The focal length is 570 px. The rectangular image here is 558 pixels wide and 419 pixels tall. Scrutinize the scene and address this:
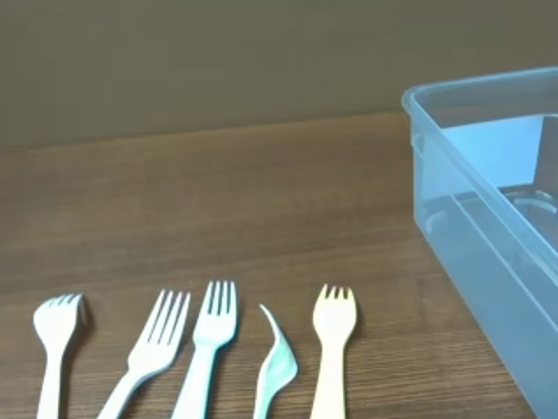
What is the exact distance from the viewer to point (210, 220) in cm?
46.6

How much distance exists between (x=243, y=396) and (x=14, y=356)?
5.98 inches

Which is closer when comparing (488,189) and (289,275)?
(488,189)

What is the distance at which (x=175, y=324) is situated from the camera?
35.8cm

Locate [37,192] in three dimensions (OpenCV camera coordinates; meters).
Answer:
(-0.225, -0.015, 0.536)

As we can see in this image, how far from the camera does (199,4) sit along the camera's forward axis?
0.56 meters

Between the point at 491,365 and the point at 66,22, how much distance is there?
1.595ft

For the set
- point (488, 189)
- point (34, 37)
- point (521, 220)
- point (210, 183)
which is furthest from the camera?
point (34, 37)

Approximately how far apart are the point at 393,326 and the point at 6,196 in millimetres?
386

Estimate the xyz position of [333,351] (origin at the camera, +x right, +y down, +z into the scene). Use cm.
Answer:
(3.2, 8.2, 32.6)

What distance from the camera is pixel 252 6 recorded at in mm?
559

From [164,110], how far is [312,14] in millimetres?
179

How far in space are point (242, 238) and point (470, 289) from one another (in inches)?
6.93

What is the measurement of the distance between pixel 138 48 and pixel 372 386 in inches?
16.44

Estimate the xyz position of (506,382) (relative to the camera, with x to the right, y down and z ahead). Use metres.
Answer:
(0.122, 0.093, 0.299)

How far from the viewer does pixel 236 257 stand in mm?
419

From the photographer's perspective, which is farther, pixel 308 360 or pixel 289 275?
pixel 289 275

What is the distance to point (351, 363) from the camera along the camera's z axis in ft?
1.05

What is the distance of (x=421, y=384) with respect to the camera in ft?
0.99

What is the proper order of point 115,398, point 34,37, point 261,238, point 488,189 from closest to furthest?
point 488,189 < point 115,398 < point 261,238 < point 34,37

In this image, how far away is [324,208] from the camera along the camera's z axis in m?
0.47

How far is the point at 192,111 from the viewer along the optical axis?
61.4 centimetres

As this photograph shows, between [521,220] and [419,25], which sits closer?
[521,220]
